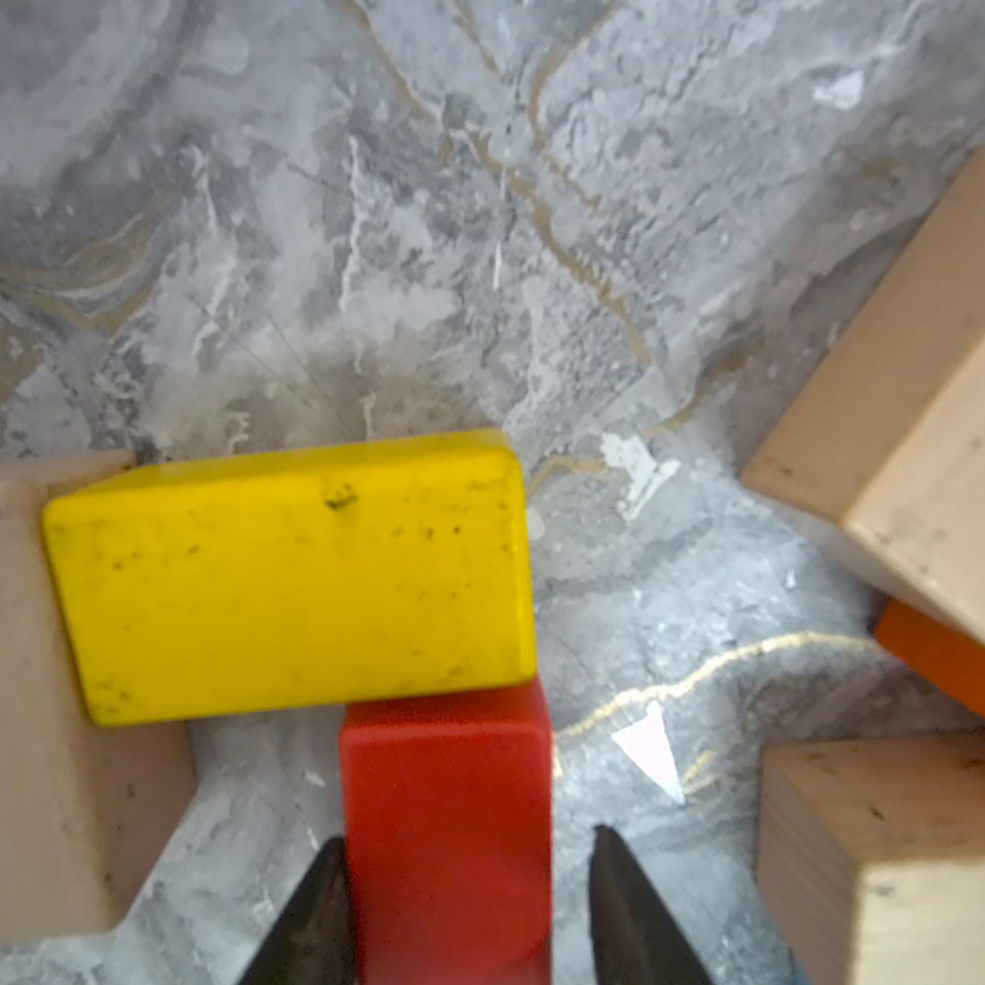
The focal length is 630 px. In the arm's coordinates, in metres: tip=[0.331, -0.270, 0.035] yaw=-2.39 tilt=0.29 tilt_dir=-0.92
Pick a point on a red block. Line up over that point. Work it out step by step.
Red block: pixel (447, 801)
Spot straight below the gripper: (472, 857)
Gap right in the picture ≈ -0.003 m
Gap up in the picture ≈ 0.016 m
Picture right, in the arm's axes = (cos(yaw), sin(yaw)) = (cos(-2.39), sin(-2.39)) = (-0.731, -0.683)
Picture up, in the arm's axes = (-sin(yaw), cos(yaw)) = (0.683, -0.731)
Move = gap right × picture right + gap up × picture up = -0.003 × (-0.731, -0.683) + 0.016 × (0.683, -0.731) = (0.013, -0.010) m
New position = tip + move = (0.331, -0.270) + (0.013, -0.010) = (0.344, -0.280) m
Length of the move = √(0.013² + (-0.010)²) = 0.016 m
Already lined up (within 0.02 m)? 0.016 < 0.02, so yes
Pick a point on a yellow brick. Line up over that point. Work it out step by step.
Yellow brick: pixel (289, 578)
Spot straight below the gripper: (472, 857)
Gap right in the picture ≈ -0.021 m
Gap up in the picture ≈ 0.045 m
Picture right, in the arm's axes = (cos(yaw), sin(yaw)) = (cos(-2.39), sin(-2.39)) = (-0.731, -0.683)
Picture up, in the arm's axes = (-sin(yaw), cos(yaw)) = (0.683, -0.731)
Move = gap right × picture right + gap up × picture up = -0.021 × (-0.731, -0.683) + 0.045 × (0.683, -0.731) = (0.046, -0.019) m
New position = tip + move = (0.331, -0.270) + (0.046, -0.019) = (0.377, -0.289) m
Length of the move = √(0.046² + (-0.019)²) = 0.050 m
Already lined up (within 0.02 m)? 0.050 ≥ 0.02, so no
